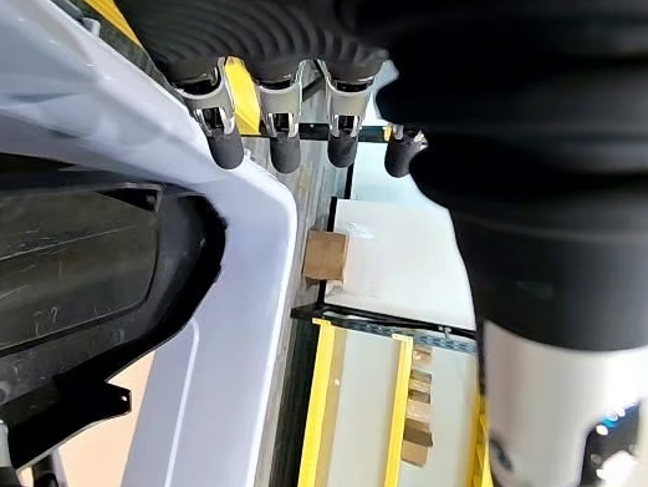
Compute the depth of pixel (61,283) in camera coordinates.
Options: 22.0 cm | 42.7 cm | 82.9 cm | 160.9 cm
22.0 cm
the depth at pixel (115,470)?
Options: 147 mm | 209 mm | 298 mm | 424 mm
298 mm
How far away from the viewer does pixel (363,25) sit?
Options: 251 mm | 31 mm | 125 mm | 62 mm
62 mm
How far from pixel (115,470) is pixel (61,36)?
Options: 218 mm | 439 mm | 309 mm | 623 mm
309 mm
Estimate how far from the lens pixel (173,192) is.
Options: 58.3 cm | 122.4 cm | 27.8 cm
27.8 cm
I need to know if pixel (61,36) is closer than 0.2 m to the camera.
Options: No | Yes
Yes
